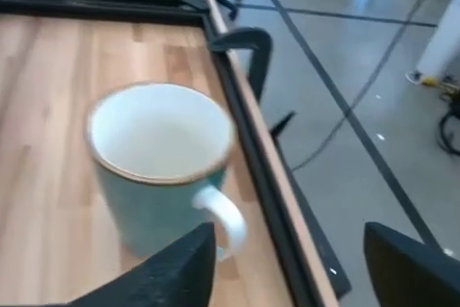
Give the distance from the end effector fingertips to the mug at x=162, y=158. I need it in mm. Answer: 125 mm
